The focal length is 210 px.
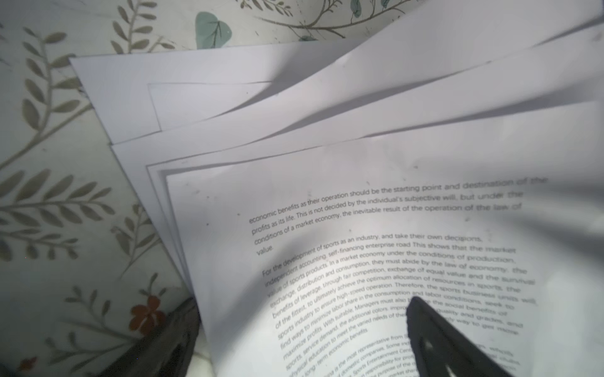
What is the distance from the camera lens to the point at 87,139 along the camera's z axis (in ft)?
0.278

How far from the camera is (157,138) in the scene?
0.098 meters

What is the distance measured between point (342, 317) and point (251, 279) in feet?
0.214

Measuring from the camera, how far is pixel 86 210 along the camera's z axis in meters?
0.082

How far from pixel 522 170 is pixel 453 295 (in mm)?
77

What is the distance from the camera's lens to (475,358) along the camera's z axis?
0.062 metres

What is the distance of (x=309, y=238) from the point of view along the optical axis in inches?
4.92

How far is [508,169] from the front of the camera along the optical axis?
0.109 metres

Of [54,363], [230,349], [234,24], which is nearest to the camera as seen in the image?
[54,363]

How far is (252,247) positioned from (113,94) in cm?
8.9

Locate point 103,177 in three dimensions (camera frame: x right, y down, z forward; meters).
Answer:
(-0.081, -0.004, 0.086)

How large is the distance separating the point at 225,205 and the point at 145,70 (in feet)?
0.226

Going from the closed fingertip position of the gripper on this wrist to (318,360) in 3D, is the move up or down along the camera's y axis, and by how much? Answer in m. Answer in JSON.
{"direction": "down", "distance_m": 0.045}

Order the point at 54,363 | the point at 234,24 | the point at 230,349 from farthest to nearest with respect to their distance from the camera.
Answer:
the point at 234,24, the point at 230,349, the point at 54,363

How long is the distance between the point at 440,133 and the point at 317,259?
9.4 centimetres

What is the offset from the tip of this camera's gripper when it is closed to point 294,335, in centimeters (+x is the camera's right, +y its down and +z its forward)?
(-0.4, 2.7, 2.5)

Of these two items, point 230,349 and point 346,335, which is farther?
point 346,335

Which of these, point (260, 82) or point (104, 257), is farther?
point (260, 82)

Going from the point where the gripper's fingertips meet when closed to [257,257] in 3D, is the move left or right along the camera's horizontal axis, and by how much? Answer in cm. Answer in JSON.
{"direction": "left", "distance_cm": 2.3}

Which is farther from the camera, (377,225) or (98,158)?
(377,225)

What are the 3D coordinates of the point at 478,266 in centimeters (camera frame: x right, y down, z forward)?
(10.2, 4.2, 12.3)

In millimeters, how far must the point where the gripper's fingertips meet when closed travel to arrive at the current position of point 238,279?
34

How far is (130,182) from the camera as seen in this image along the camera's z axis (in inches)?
3.56

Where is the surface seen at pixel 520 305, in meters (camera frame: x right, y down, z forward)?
(0.131, 0.066, 0.127)

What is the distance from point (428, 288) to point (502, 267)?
0.132 feet

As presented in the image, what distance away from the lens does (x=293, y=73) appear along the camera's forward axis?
0.471 ft

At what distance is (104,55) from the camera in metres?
0.091
